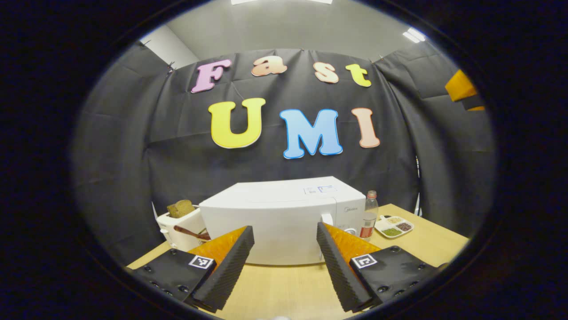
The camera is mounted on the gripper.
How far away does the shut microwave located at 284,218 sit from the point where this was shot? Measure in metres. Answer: Depth: 0.31 metres.
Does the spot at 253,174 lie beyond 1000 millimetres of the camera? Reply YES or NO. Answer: NO
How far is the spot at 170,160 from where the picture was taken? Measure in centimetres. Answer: Depth: 65 centimetres.
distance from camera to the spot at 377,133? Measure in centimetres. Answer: 82 centimetres or so.
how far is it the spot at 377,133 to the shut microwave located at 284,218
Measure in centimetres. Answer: 92 centimetres or so.
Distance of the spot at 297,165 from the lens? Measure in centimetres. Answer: Around 80 centimetres.
